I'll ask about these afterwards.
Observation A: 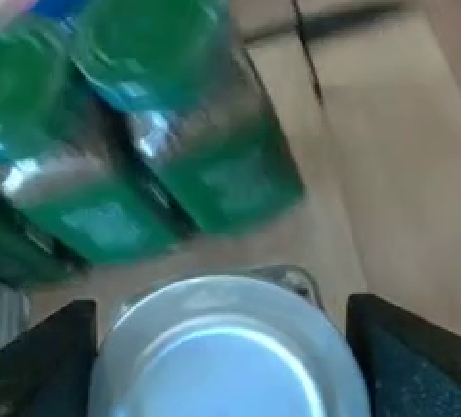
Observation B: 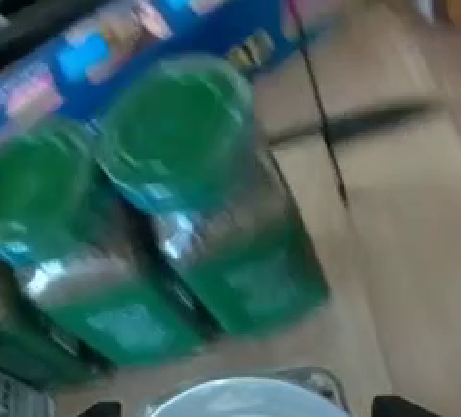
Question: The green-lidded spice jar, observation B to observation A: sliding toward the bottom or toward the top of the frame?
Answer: toward the top

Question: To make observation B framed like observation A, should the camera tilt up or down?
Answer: down

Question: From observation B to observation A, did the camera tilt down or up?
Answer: down

